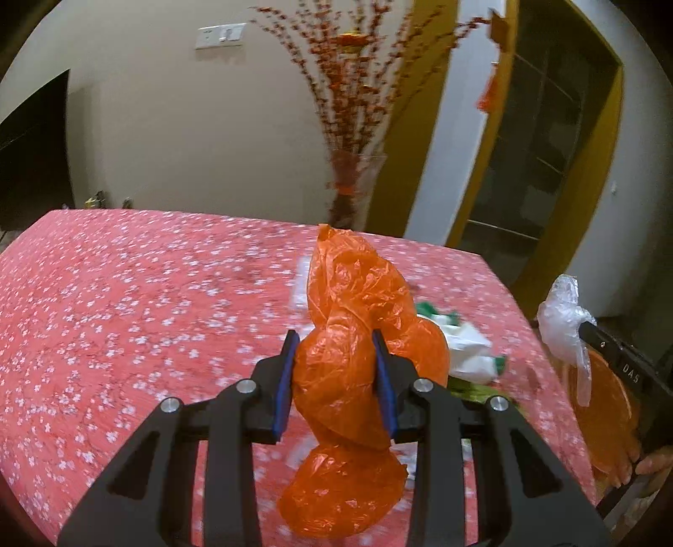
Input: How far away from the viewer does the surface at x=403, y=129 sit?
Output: 739 millimeters
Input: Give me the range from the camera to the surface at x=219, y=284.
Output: 302 millimeters
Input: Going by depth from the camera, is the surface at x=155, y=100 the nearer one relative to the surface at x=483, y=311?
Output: no
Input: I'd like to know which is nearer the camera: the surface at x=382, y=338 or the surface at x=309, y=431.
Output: the surface at x=382, y=338
